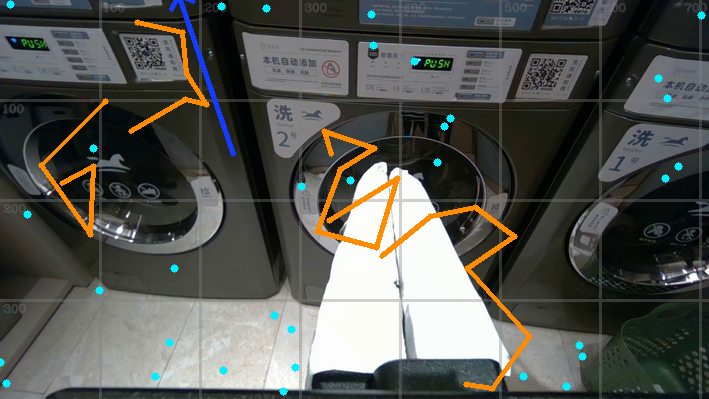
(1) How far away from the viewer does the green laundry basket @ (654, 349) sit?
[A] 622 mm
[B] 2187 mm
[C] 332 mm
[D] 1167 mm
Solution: D
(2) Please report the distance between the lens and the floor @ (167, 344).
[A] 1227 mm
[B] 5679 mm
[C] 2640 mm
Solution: A
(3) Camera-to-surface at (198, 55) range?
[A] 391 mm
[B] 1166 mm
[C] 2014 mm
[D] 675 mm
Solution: D
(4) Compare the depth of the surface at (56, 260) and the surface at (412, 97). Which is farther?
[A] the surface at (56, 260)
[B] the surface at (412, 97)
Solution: A
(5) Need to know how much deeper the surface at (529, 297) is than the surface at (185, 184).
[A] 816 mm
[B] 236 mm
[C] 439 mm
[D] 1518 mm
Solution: B
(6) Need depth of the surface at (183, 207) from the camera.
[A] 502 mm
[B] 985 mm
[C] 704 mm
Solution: B
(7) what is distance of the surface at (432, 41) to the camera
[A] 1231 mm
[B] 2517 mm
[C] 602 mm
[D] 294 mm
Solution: C
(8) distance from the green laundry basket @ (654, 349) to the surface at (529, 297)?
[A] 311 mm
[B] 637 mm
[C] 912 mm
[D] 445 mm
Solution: D
